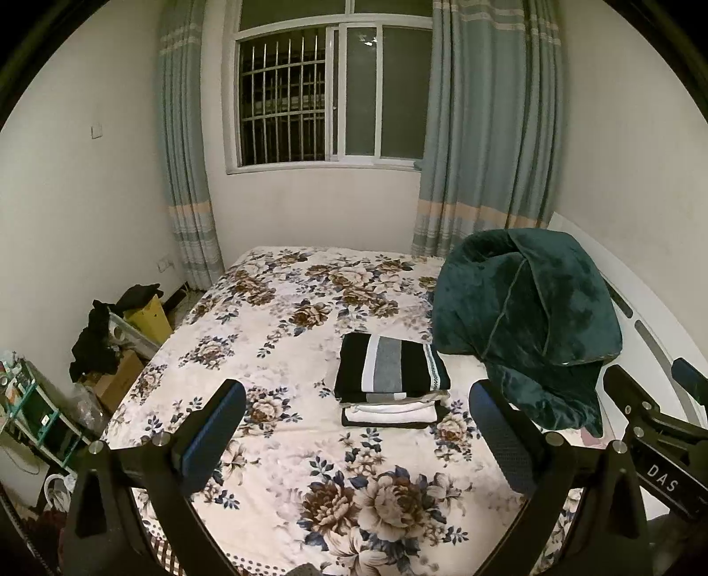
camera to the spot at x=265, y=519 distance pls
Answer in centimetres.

The spot at x=265, y=519 sits about 48.2 centimeters away.

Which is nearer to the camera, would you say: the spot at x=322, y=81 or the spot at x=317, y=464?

I'd say the spot at x=317, y=464.

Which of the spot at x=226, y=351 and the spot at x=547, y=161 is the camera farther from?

The spot at x=547, y=161 is farther.

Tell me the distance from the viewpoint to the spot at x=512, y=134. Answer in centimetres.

About 118.8 centimeters from the camera.

